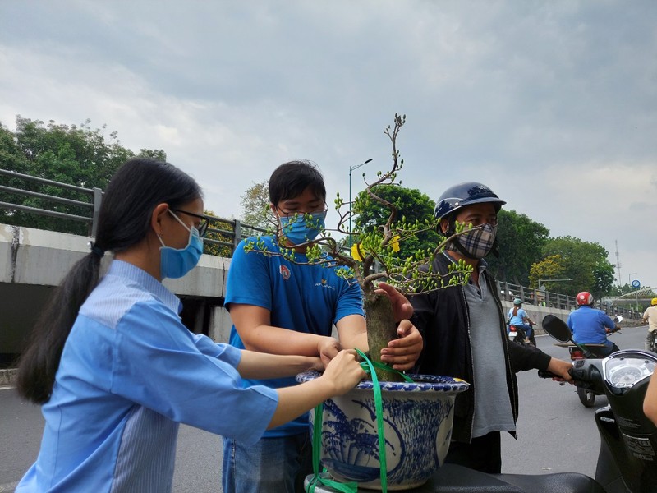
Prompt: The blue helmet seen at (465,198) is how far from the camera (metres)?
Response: Close to 2.65 m.

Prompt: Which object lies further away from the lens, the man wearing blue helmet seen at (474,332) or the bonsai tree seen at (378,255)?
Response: The man wearing blue helmet is deeper.

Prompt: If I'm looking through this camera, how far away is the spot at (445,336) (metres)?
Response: The camera is 2.49 m from the spot at (445,336).

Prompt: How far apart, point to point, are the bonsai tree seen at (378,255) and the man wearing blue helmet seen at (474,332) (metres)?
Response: Looks like 0.62 m.

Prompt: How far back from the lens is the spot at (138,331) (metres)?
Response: The depth is 1.81 m.

